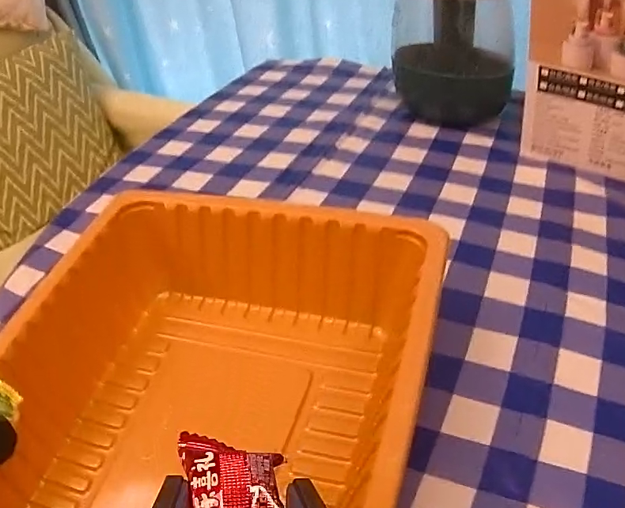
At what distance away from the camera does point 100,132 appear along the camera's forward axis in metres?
1.200

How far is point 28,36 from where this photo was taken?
1162 mm

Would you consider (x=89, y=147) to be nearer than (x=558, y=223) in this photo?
No

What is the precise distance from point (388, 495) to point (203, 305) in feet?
0.709

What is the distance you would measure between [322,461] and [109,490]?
11.2cm

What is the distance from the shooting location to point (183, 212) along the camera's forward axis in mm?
370

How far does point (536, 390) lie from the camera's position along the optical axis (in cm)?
31.7

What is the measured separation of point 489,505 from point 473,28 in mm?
460

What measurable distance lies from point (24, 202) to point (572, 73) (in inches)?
39.77

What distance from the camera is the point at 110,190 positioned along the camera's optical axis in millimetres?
518

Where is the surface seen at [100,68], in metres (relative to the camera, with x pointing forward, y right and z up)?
(1.376, -0.511, 0.482)

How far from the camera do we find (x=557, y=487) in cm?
26.7

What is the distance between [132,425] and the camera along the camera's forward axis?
0.310m

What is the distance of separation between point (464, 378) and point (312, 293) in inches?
4.18

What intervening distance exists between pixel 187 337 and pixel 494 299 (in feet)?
0.655

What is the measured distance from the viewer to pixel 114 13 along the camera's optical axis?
128.3cm

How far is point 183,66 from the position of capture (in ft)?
4.153

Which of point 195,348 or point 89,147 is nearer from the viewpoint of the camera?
point 195,348

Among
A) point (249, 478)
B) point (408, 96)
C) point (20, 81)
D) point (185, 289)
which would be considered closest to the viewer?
point (249, 478)

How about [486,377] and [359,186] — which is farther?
[359,186]

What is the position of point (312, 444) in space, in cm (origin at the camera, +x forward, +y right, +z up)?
(29.6, 0.1, -9.8)

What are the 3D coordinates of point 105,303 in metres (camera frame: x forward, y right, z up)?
(0.350, -0.127, -0.029)

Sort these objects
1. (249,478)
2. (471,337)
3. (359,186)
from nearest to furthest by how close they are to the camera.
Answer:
(249,478), (471,337), (359,186)
